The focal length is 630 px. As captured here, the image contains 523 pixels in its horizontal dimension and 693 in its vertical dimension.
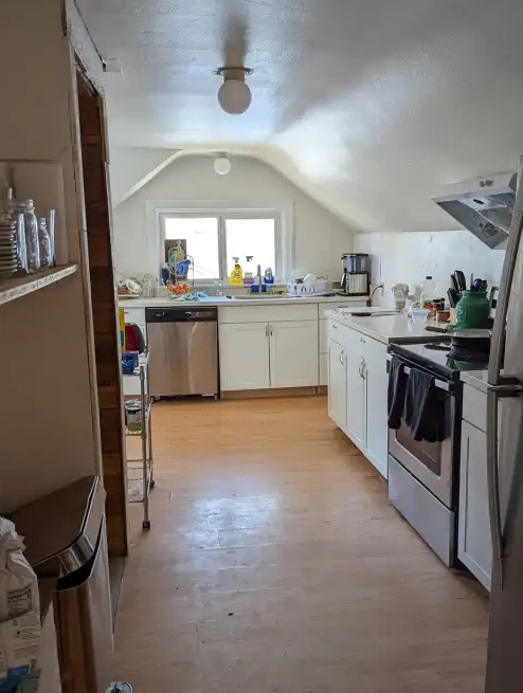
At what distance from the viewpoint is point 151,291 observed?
18.6 feet

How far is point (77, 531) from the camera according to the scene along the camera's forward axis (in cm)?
164

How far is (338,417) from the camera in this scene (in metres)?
4.42

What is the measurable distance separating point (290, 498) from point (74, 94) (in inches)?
92.5

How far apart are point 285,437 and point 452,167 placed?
2.18 meters

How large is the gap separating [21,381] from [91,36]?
1271 mm

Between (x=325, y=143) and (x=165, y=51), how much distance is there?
5.62ft

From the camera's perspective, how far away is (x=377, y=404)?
3573 mm

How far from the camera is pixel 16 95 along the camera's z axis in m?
1.78

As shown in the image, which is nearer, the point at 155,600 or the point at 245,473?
the point at 155,600

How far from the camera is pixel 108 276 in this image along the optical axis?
269 centimetres

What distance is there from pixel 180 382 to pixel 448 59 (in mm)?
3656

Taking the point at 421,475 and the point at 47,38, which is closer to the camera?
the point at 47,38

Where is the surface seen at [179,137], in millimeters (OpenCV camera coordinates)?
(-589, -1505, 4546)

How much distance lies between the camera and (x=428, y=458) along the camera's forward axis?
2.84m

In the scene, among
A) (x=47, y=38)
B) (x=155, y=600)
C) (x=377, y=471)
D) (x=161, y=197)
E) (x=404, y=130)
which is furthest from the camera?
(x=161, y=197)

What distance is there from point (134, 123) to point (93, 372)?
2.51 metres

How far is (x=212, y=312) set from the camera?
5.31m

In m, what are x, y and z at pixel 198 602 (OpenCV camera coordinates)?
(-0.25, 1.02, 2.51)

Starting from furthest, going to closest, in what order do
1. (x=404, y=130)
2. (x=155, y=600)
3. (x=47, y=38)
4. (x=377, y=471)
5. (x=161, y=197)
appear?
1. (x=161, y=197)
2. (x=377, y=471)
3. (x=404, y=130)
4. (x=155, y=600)
5. (x=47, y=38)

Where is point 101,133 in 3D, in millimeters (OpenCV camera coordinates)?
(-662, -878, 2613)

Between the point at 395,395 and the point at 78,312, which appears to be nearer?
the point at 78,312

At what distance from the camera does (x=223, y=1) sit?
1912 mm
